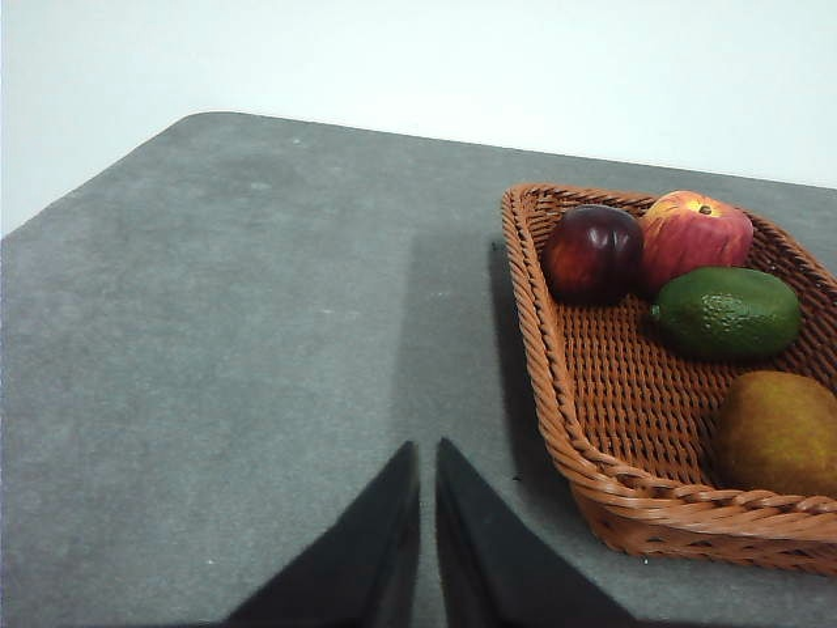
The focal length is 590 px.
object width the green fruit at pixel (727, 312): 5.4 cm
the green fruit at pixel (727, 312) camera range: 32.7 cm
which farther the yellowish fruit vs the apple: the apple
